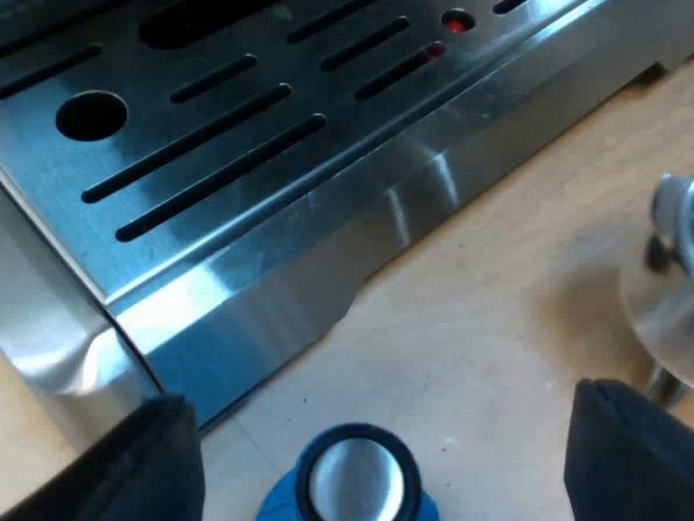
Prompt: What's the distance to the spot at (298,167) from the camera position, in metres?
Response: Looking through the camera, the spot at (298,167) is about 0.192 metres away.

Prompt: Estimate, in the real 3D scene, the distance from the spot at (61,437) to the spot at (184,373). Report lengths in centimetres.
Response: distance from the spot at (61,437) to the spot at (184,373) is roughly 5.7 centimetres

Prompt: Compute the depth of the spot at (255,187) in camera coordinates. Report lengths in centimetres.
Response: The spot at (255,187) is at a depth of 18.7 centimetres.

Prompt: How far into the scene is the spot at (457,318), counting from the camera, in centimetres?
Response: Seen from the camera, the spot at (457,318) lies at a depth of 23.2 centimetres.

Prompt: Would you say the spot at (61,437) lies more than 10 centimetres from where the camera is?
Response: Yes

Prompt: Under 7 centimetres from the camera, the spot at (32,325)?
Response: No

